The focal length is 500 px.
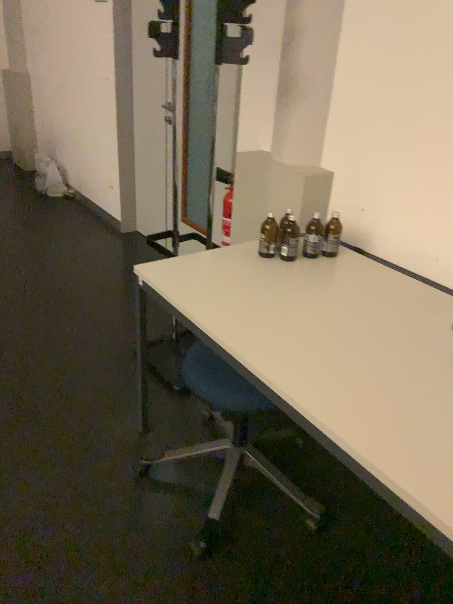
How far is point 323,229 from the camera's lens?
187 centimetres

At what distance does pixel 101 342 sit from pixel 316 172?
135cm

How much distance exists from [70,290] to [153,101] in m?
1.38

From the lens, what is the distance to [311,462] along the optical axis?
192cm

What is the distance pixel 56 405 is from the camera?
2.11 meters

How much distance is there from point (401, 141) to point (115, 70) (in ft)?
8.10

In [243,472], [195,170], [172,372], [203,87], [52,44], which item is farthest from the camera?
[52,44]

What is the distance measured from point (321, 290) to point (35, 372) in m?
1.42

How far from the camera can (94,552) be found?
5.01ft

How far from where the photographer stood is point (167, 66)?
3068 mm

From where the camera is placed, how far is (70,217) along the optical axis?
4.23 m

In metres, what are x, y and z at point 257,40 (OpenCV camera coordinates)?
(0.14, -1.12, 2.19)

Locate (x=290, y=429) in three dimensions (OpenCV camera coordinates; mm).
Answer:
(270, 559, 2092)

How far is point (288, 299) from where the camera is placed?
1.53m

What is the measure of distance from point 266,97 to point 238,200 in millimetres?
477

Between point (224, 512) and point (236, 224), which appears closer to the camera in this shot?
point (224, 512)

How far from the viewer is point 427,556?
157 cm

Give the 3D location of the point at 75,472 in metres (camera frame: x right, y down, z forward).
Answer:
(-0.54, 0.63, 1.80)

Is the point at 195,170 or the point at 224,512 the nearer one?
the point at 224,512

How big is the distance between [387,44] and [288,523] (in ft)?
5.45

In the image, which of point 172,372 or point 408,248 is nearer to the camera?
point 408,248

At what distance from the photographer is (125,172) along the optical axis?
3814 millimetres

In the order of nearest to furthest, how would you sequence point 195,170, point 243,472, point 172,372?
point 243,472, point 172,372, point 195,170
